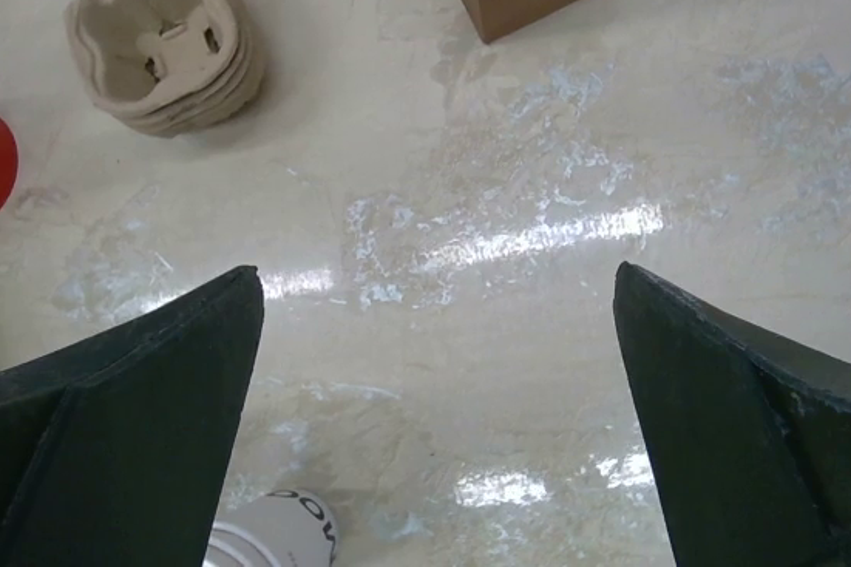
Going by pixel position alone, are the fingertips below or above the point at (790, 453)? The fingertips appear above the point at (790, 453) in the picture.
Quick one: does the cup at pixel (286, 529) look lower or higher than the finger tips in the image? The cup at pixel (286, 529) is lower in the image.
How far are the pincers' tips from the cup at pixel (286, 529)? I estimate 25.9cm.
